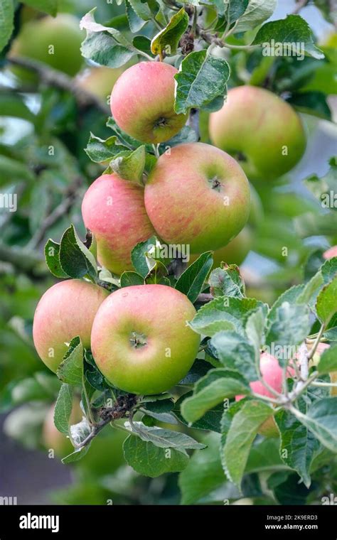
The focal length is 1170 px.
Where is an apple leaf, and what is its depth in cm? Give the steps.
Pixel: (241, 435)
Endpoints: (228, 477), (253, 400)
Apparent size = sqrt((253 - 228)^2 + (477 - 400)^2) = 81 px
Real size ≈ 5.4 cm
Distance from the camera = focal length * real size / apparent size = 1170 * 5.4 / 81 = 78.0 cm
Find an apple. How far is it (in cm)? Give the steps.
Pixel: (197, 197)
Endpoints: (175, 147), (218, 246)
Apparent size = sqrt((218 - 175)^2 + (246 - 147)^2) = 108 px
Real size ≈ 8.5 cm
Distance from the camera = focal length * real size / apparent size = 1170 * 8.5 / 108 = 92.1 cm
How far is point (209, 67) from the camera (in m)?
0.89
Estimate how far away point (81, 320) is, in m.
0.88
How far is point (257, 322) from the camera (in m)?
0.77
